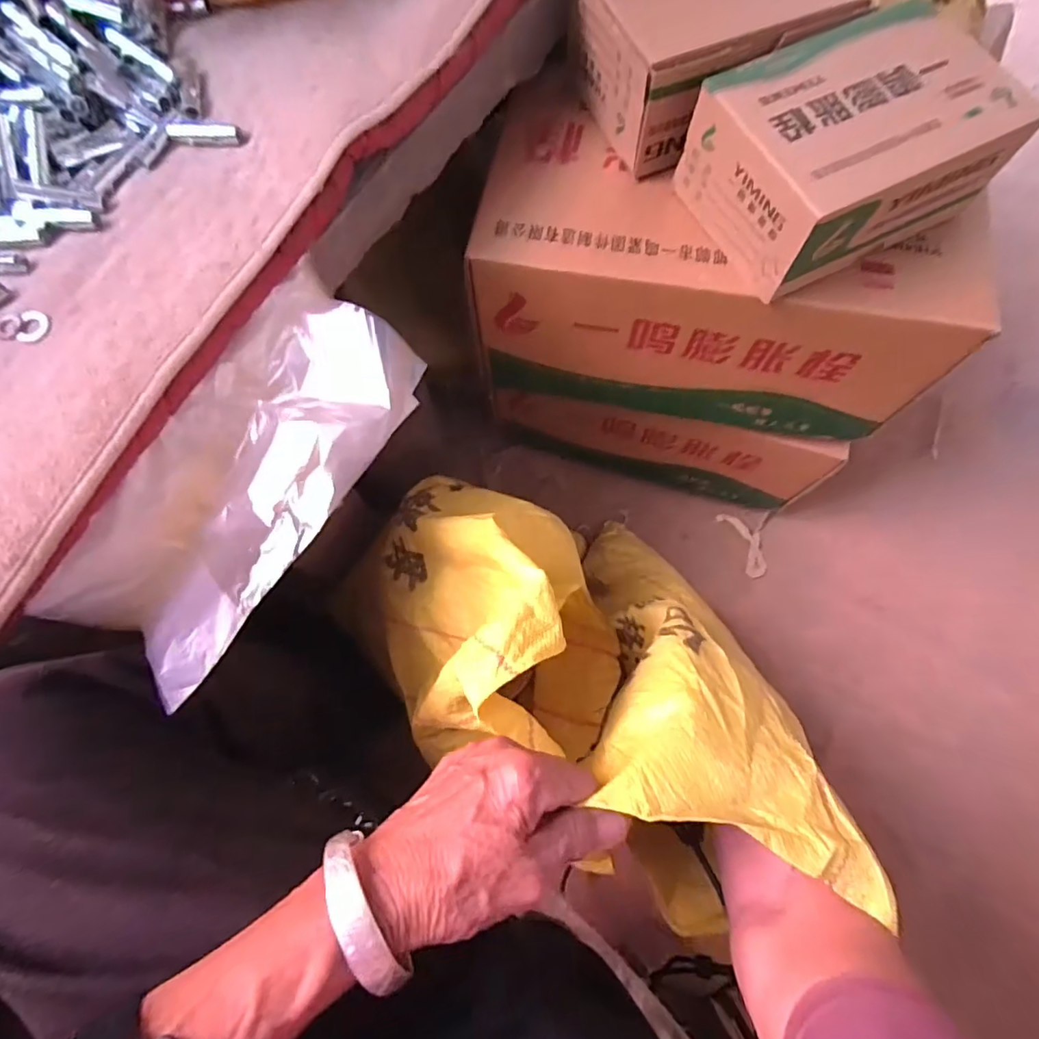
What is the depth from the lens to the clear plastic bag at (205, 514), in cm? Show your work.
Edges: (370, 312), (128, 628)
Real span across the view ≈ 23.9 cm
Span in pixels = √((370 - 128)² + (628 - 312)²) = 398 px
Focal length ≈ 530 px
Distance from the camera = focal length · real span / span in pixels = 530 · 23.9 / 398 = 31.8 cm
